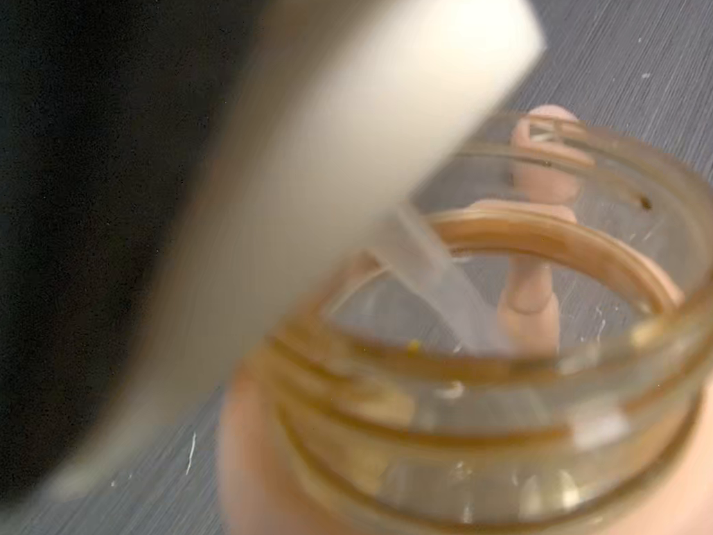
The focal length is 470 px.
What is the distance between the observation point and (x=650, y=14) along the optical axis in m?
0.331

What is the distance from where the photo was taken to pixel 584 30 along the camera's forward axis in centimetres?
35.7

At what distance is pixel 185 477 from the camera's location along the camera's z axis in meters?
0.325

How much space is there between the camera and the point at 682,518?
0.274 ft

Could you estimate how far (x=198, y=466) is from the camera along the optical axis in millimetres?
324

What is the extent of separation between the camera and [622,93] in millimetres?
306
